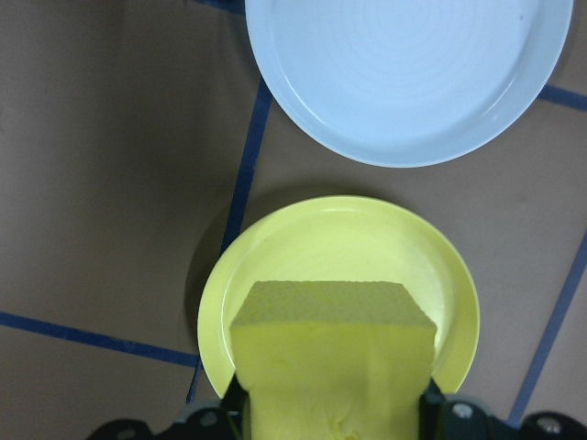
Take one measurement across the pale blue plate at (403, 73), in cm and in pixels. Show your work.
Actual size: about 17.6 cm
Edge pixels: (266, 83), (545, 83)
Size in the image = 545 - 266 = 279 px
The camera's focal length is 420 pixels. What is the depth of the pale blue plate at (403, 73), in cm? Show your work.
Depth = focal length * actual size / size in the image = 420 * 17.6 / 279 = 26.5 cm
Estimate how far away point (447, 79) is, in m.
0.276
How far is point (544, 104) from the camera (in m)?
0.287
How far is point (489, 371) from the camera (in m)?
0.332
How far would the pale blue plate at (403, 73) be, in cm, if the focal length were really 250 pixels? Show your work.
Depth = focal length * actual size / size in the image = 250 * 17.6 / 279 = 15.8 cm
